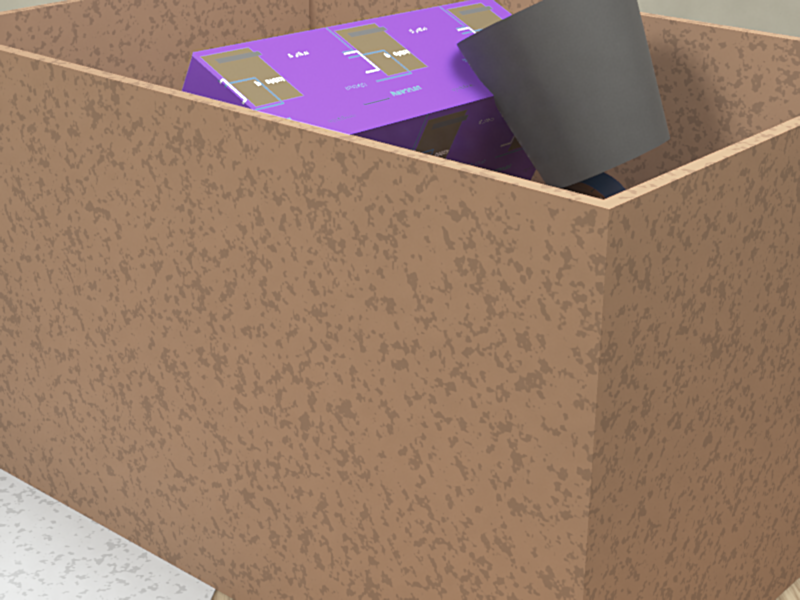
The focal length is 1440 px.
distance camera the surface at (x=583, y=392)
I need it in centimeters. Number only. 46.0
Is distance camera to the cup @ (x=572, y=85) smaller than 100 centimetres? yep
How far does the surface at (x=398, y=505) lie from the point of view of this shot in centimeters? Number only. 53.5
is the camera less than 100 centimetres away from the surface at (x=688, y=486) yep
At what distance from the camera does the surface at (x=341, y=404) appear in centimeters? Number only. 54.0
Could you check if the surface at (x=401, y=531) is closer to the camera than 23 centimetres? nope
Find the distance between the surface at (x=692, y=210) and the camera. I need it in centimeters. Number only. 47.4
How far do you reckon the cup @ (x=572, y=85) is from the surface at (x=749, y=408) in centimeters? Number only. 16.0
